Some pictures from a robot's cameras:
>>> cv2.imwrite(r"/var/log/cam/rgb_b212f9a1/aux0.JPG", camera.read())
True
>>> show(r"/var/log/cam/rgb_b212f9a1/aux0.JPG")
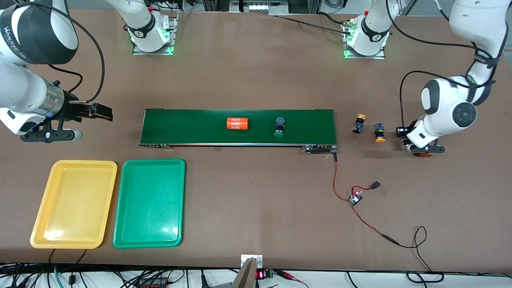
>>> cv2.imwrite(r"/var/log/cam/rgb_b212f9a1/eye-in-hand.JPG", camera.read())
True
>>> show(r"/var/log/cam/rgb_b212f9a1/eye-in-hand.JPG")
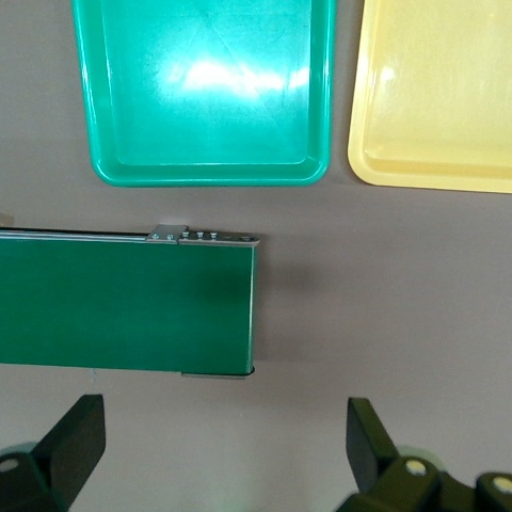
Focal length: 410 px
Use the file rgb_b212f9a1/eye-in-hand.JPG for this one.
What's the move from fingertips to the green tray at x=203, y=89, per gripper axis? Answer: Travel 1.7 inches left, 8.0 inches up and 11.6 inches forward.
